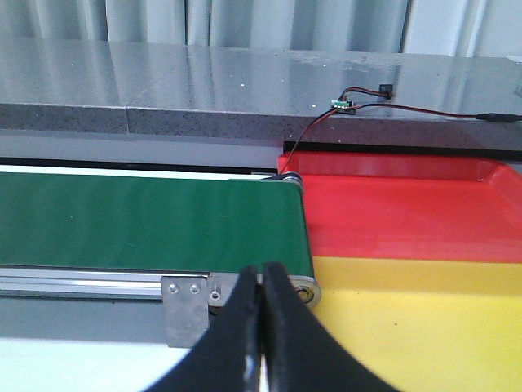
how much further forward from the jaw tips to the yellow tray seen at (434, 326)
17.9 centimetres
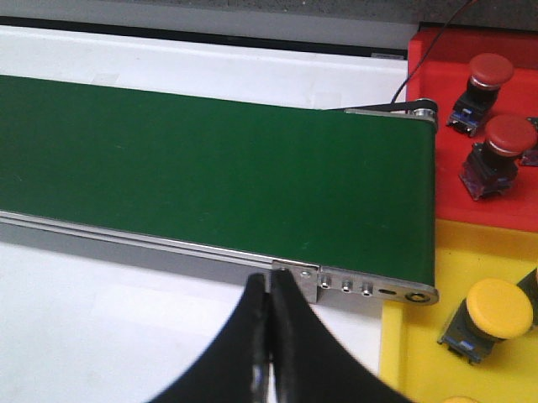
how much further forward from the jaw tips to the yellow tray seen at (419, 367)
14.8 centimetres
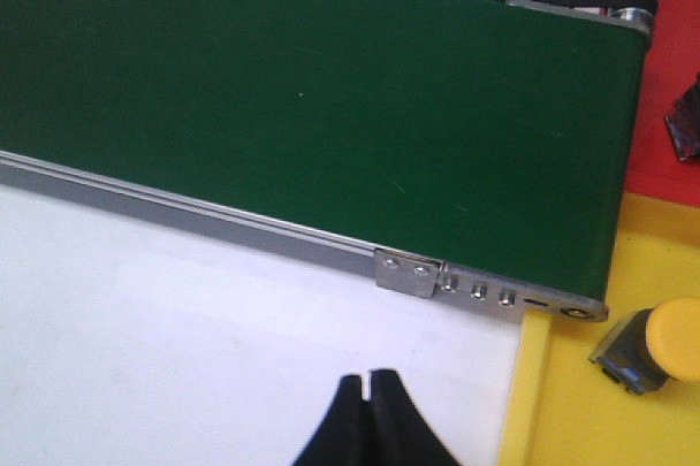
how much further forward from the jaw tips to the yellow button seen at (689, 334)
12.8 centimetres
